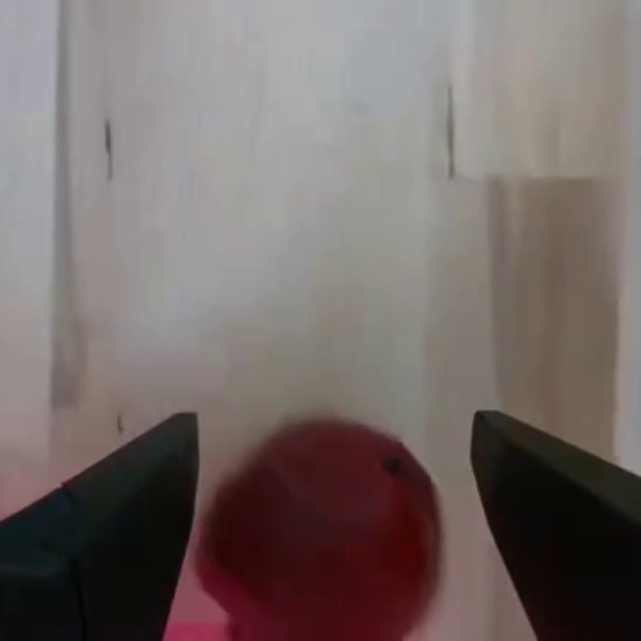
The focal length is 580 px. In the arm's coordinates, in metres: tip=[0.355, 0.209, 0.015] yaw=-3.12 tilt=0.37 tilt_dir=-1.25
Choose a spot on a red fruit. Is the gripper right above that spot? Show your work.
Red fruit: at (317, 545)
Where the gripper would land: (347, 408)
Gap right in the image ~ -0.006 m
Gap up in the image ~ -0.024 m
Image right, in the arm's axes = (cos(yaw), sin(yaw)) = (cos(-3.12), sin(-3.12)) = (-1.000, -0.022)
Image up, in the arm's axes = (-sin(yaw), cos(yaw)) = (0.022, -1.000)
Move = gap right * image right + gap up * image up = -0.006 * (-1.000, -0.022) + (-0.024) * (0.022, -1.000) = (0.005, 0.024) m
Target = tip + move = (0.355, 0.209) + (0.005, 0.024) = (0.360, 0.233) m
Length of the move = sqrt(0.005**2 + 0.024**2) = 0.025 m
Lined up (within 0.02 m)? 0.025 >= 0.02, so no
